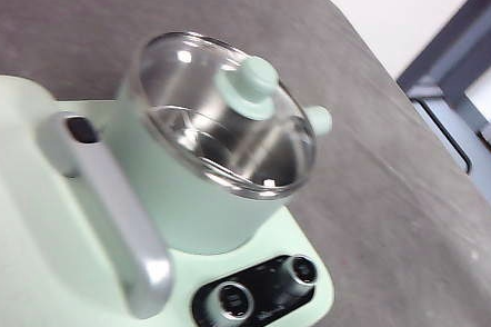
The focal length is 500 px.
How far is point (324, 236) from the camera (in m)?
0.610
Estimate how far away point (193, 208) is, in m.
0.359
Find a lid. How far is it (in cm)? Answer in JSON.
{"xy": [217, 103], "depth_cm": 36.9}
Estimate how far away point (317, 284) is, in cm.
47.0
